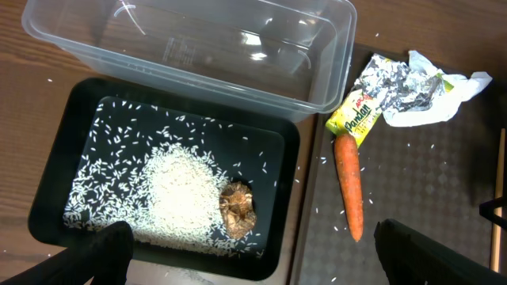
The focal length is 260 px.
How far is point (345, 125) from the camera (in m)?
0.345
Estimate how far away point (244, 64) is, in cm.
35.5
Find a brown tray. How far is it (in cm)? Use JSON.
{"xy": [428, 183], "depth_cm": 35.2}
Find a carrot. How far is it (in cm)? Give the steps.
Position in the image: (345, 146)
Endpoints: (344, 134), (355, 240)
Apparent size = √((355 - 344)² + (240 - 134)²) = 107 px
Physical size ≈ 13.4 cm
Distance = focal length · physical size / apparent size = 260 · 13.4 / 107 = 32.6 cm
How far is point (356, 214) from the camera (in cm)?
32.0
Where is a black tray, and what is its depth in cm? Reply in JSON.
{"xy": [272, 133], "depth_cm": 34.2}
